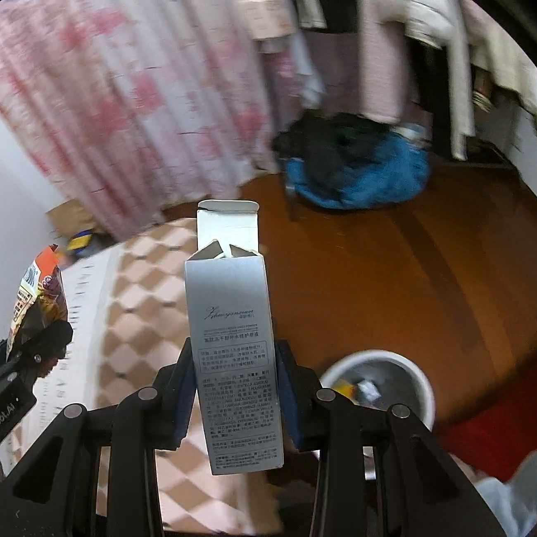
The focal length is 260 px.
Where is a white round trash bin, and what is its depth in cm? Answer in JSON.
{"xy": [383, 386], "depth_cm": 49.3}
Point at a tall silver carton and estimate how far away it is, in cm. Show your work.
Location: (232, 343)
Endpoints: (191, 340), (272, 330)
Apparent size = √((272 − 191)² + (340 − 330)²) = 82 px
Physical size ≈ 3.5 cm
Distance = focal length × physical size / apparent size = 260 × 3.5 / 82 = 11.1 cm
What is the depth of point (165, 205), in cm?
124.0
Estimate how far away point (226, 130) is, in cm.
97.1
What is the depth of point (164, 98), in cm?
73.6
